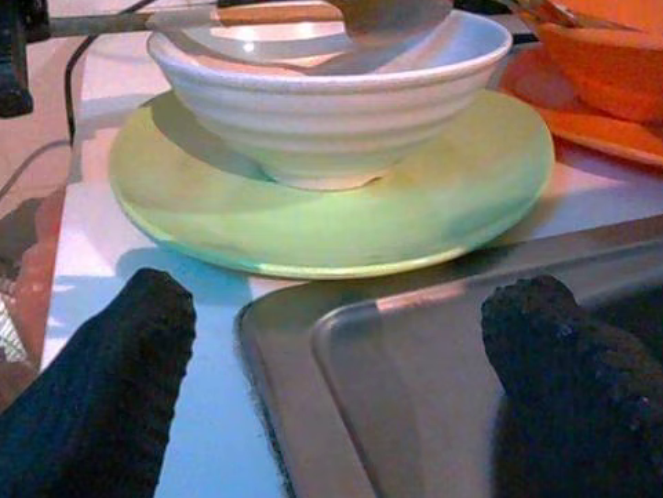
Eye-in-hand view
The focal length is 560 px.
Distance between the spoon at (397, 8) and the spot at pixel (279, 374) please
Give it in centimetres. Roughly is fine. Answer in a sentence.
A straight line from the spoon at (397, 8) to the spot at pixel (279, 374) would be 21 centimeters long.
The spot at pixel (196, 26) is how far from the camera in centimetres? Roughly is fine. Answer in a sentence.
The photo places the spot at pixel (196, 26) at a depth of 27 centimeters.
I want to know how far the spot at pixel (399, 6) is from the camera. Give it in centimetres. Roughly is fine. Answer in a sentence.
The spot at pixel (399, 6) lies at roughly 29 centimeters from the camera.
